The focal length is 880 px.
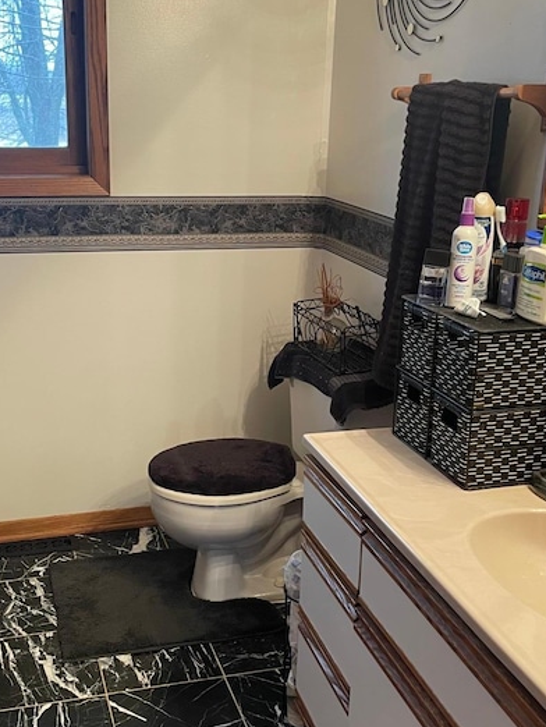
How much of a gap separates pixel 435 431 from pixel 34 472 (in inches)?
63.7

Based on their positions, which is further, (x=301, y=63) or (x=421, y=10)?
(x=301, y=63)

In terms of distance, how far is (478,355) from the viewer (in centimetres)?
155

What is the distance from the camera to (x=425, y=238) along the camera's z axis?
78.7 inches

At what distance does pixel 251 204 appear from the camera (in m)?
2.83

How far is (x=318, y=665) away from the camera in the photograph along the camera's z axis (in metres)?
1.84

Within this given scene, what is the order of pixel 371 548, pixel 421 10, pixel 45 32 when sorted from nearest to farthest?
pixel 371 548 → pixel 421 10 → pixel 45 32

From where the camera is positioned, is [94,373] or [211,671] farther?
[94,373]

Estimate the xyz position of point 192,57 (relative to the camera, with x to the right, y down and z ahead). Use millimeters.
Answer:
(-242, -919, 2647)

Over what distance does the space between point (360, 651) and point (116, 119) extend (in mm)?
1732

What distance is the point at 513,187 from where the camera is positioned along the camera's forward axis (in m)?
1.89

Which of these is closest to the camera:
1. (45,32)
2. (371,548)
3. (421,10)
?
(371,548)

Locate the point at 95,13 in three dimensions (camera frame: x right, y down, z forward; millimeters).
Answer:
(-515, -1016, 2534)

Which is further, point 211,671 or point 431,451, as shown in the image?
point 211,671

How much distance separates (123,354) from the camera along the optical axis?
2.85 meters

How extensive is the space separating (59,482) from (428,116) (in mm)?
1694

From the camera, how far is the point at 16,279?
8.75ft

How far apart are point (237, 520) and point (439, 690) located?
3.72 feet

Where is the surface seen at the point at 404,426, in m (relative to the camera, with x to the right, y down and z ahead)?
(0.27, 0.13, 1.81)

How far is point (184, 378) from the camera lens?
9.62 ft

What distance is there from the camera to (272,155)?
2810 mm

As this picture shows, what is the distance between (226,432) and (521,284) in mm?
1566

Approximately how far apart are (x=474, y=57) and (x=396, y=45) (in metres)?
0.42
